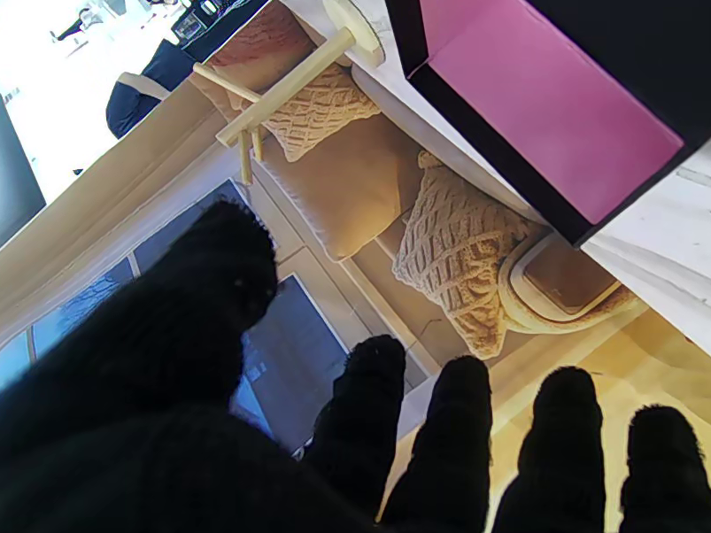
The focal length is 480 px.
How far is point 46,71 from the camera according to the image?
3352mm

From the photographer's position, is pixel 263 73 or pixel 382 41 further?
pixel 263 73

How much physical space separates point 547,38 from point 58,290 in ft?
3.13

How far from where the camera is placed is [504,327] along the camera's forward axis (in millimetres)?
542

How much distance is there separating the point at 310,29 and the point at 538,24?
77.5 cm

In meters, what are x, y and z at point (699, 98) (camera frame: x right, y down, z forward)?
(0.080, -0.039, 0.105)

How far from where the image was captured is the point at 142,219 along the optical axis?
36.26 inches

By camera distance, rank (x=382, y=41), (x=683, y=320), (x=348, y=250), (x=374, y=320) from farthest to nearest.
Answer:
1. (x=348, y=250)
2. (x=374, y=320)
3. (x=382, y=41)
4. (x=683, y=320)

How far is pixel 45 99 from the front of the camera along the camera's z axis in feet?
11.03

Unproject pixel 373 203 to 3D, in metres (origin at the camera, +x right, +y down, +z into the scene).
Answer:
(0.028, -0.093, 0.711)

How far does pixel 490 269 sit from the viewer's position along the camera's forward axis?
588 millimetres

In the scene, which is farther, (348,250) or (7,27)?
(7,27)

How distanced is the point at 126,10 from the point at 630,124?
331.2 cm

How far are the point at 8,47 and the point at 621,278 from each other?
415.8 centimetres

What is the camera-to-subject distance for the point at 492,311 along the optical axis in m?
0.56

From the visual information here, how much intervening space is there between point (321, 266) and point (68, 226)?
600 millimetres

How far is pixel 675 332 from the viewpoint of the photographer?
0.47m

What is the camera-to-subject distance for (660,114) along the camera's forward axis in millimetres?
107

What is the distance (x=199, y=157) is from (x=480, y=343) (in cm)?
65.4

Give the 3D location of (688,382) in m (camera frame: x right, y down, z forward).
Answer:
(0.331, 0.116, 0.446)

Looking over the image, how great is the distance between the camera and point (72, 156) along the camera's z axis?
321.9 cm

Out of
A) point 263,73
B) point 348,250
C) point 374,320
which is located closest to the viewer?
point 374,320
